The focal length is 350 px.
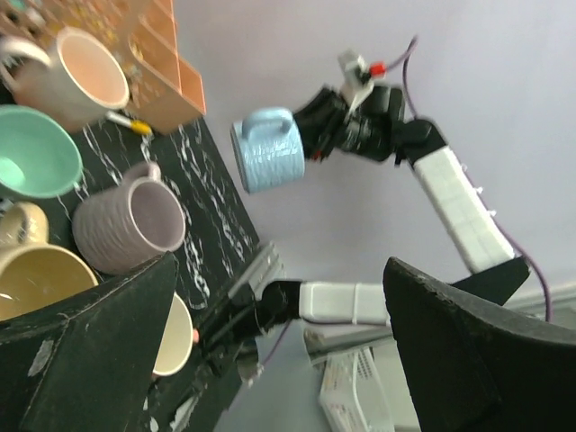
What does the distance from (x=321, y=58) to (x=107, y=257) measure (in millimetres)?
563

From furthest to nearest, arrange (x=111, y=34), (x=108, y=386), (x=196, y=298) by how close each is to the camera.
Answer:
(x=196, y=298) → (x=111, y=34) → (x=108, y=386)

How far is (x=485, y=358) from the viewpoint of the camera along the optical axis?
7.3 centimetres

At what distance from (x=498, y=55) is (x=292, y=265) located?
0.603 meters

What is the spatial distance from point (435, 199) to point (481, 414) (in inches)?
18.38

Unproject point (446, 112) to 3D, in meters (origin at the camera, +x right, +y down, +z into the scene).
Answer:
(0.317, -0.202, 0.671)

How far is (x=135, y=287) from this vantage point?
0.360 feet

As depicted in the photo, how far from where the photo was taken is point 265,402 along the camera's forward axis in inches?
25.11

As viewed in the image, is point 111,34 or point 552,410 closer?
point 552,410

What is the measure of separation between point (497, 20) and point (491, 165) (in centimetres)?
25.4

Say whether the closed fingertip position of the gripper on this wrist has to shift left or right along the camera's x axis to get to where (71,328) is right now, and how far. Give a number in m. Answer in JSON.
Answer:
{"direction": "left", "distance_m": 0.044}

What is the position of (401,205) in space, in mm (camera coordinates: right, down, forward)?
(264, -28, 773)

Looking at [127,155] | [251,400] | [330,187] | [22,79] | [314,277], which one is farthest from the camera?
[314,277]

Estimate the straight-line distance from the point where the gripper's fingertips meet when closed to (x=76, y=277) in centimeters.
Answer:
23.0

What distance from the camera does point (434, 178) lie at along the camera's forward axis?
19.82 inches

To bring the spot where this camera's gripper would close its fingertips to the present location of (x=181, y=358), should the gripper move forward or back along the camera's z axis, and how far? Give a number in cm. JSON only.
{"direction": "forward", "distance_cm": 19.5}

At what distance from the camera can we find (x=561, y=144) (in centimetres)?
64.2

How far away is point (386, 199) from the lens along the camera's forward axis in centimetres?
77.7

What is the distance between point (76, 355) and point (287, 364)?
74.5cm

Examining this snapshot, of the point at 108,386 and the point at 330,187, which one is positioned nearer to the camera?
the point at 108,386

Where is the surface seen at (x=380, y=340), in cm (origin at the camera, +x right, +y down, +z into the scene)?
(23.7, 29.4, 84.5)

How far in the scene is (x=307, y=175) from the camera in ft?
2.626

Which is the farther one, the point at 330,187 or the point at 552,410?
the point at 330,187

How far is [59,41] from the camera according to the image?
349 millimetres

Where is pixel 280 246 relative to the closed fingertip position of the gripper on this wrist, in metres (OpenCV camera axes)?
(-0.001, 0.050, 0.728)

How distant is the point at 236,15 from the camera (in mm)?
730

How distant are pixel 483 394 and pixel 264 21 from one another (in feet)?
2.585
